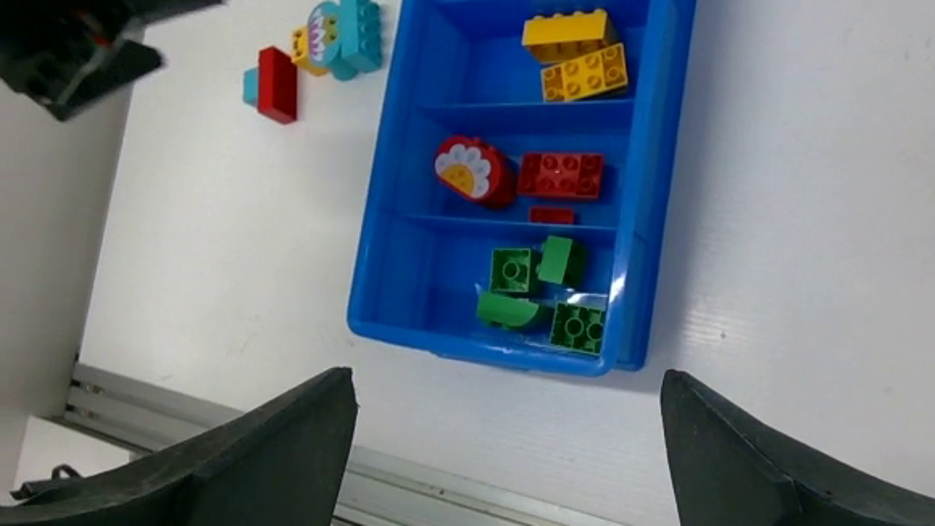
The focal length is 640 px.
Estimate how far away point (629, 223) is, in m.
0.36
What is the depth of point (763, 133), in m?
0.42
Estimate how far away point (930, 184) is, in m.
0.37
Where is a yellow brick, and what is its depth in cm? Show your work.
Pixel: (560, 37)
Opposite edges: (523, 42), (614, 31)
Size in pixels = √((614 - 523)² + (42 - 31)²) = 92 px
Physical size ≈ 6.7 cm
Depth = focal length · physical size / size in pixels = 640 · 6.7 / 92 = 46.6 cm
